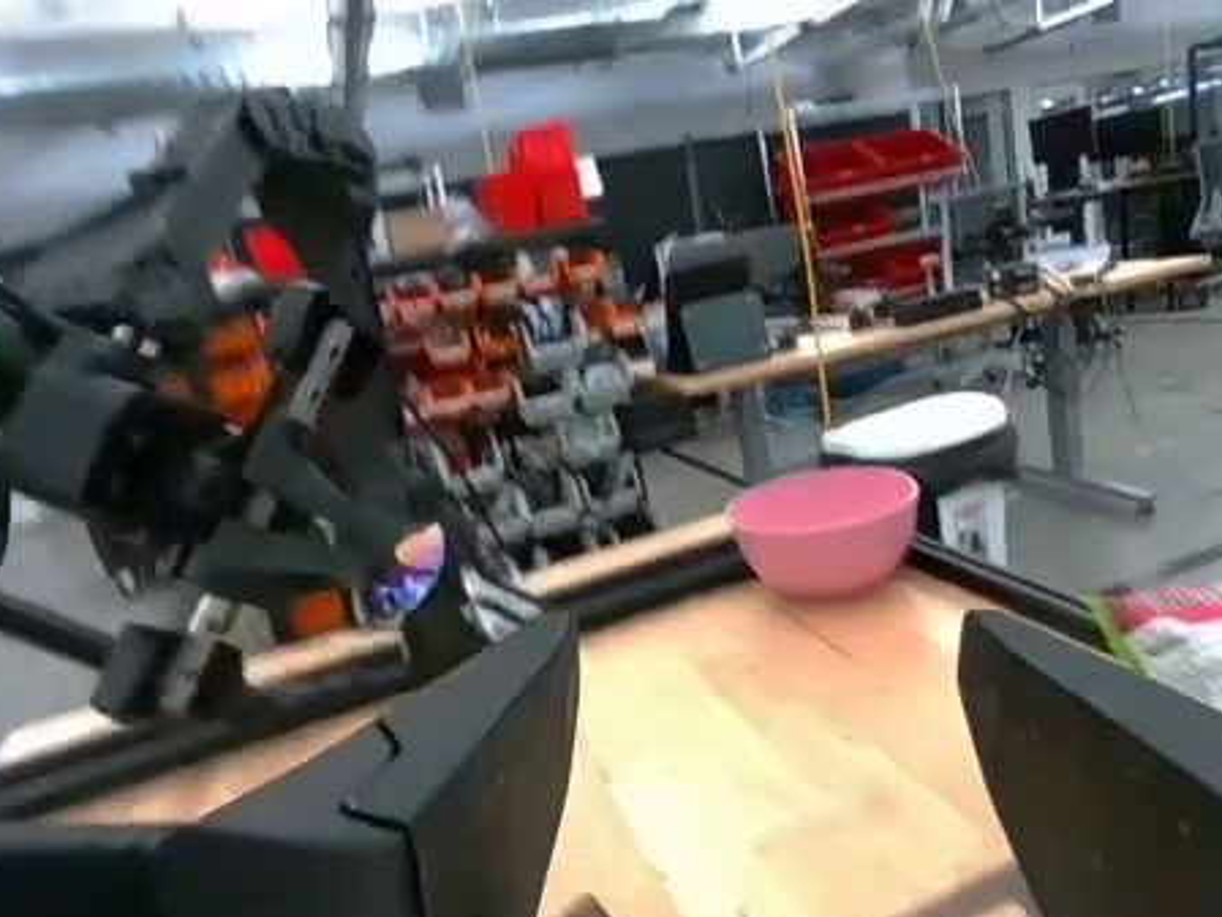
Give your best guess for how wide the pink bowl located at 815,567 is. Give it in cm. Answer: 13
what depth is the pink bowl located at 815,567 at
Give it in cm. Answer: 66
